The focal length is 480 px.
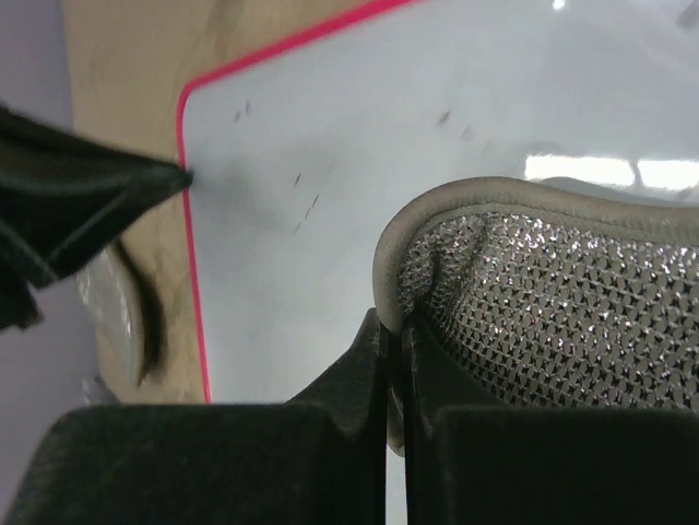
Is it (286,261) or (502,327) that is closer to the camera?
(502,327)

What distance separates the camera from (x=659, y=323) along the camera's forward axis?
0.094m

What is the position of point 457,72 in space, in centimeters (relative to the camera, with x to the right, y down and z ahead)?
(3.1, -5.4, 13.2)

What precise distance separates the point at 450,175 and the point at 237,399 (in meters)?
0.187

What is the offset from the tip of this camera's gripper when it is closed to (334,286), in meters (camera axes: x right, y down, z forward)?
(-0.020, -0.019, 0.041)

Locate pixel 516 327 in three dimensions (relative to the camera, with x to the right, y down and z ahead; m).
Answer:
(0.042, 0.016, 0.116)

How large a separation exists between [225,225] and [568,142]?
183mm

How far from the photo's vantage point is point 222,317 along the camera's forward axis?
0.268 m

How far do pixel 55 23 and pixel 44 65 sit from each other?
37mm

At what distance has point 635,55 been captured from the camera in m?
0.096

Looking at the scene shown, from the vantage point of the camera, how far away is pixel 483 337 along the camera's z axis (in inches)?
4.82

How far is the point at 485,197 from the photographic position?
4.52 inches

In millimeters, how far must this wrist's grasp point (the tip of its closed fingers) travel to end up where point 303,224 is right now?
76

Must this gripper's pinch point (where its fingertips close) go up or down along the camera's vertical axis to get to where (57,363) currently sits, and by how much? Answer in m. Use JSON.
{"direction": "down", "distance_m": 0.078}

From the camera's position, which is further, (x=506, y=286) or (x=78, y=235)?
(x=78, y=235)

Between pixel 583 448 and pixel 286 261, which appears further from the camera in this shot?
pixel 286 261

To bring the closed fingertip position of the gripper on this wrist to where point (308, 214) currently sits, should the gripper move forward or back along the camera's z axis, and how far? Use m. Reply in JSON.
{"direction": "forward", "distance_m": 0.048}

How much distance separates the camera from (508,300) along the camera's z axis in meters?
0.116

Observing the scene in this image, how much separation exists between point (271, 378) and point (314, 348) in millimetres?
44

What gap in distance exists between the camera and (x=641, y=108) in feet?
0.316

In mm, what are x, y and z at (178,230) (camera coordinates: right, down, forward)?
(-103, -20, 302)

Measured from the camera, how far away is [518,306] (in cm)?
11.5

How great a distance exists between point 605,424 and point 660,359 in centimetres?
8.2

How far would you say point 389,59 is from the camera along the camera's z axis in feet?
0.496

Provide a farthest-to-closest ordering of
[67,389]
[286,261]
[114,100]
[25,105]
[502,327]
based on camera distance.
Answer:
[67,389]
[25,105]
[114,100]
[286,261]
[502,327]

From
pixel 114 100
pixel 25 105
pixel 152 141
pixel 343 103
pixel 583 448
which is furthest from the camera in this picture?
pixel 25 105

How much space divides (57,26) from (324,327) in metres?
0.422
